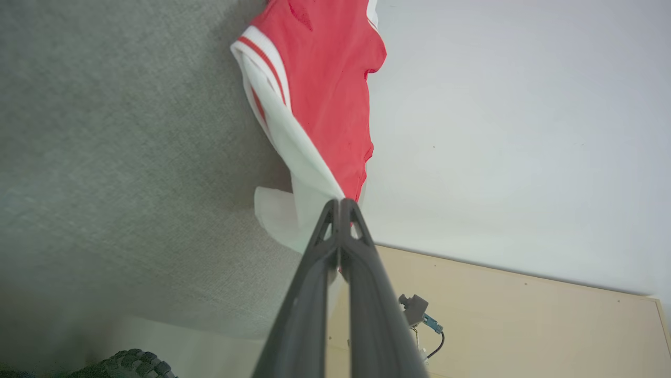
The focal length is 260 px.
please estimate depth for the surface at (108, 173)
The camera is 0.120 metres from the surface at (108, 173).
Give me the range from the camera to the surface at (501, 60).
I'd estimate 0.576 metres.
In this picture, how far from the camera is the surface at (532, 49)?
It's about 0.543 metres away.
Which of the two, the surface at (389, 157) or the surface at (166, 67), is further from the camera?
Farther: the surface at (389, 157)
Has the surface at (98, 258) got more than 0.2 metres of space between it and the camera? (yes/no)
No.
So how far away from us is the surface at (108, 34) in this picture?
About 0.106 metres.
